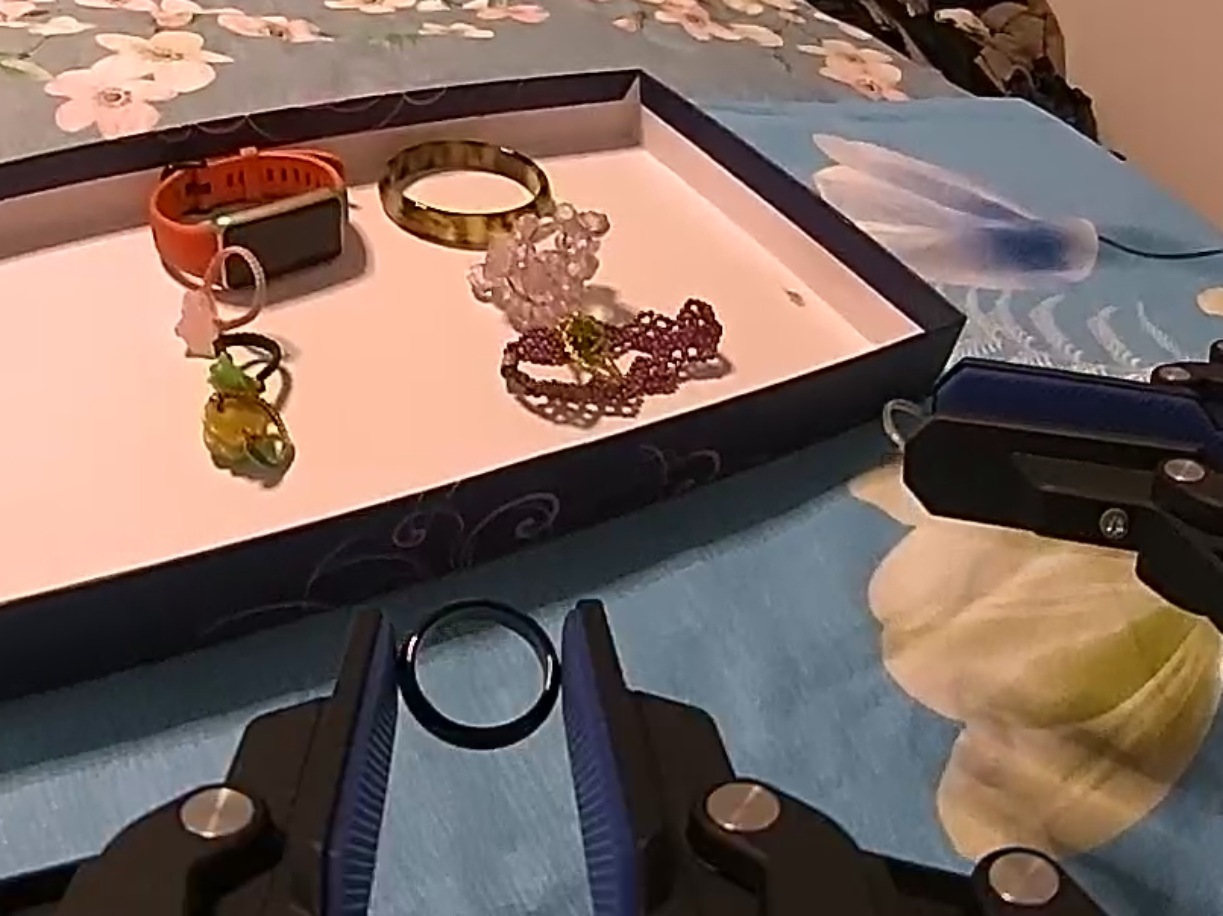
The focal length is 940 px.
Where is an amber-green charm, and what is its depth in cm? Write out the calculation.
Pixel: (249, 439)
Endpoints: (210, 389), (277, 478)
Size in pixels = √((277 − 210)² + (478 − 389)²) = 111 px
True size ≈ 2.9 cm
Depth = focal length × true size ÷ size in pixels = 940 × 2.9 ÷ 111 = 24.6 cm
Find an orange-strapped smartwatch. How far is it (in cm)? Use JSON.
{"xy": [275, 207], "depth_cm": 27.6}
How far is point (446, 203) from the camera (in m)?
0.334
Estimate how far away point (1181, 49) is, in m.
1.196
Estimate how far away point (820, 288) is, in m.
0.312
